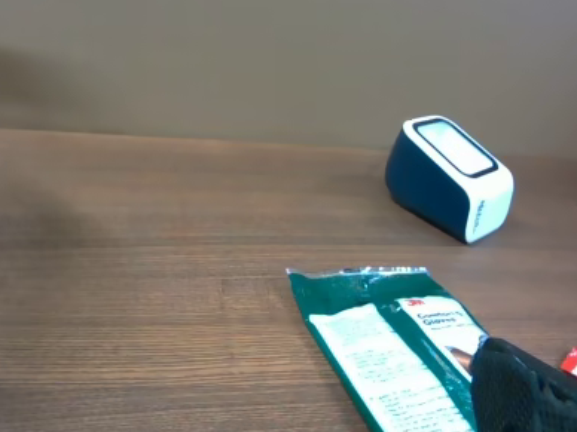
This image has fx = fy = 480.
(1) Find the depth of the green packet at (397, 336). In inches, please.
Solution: 13.0 inches.
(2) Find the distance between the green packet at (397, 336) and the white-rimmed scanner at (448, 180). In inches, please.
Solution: approx 7.9 inches
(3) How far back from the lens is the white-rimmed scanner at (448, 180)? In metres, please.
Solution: The depth is 0.465 metres.
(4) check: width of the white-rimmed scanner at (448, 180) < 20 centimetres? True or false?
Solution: true
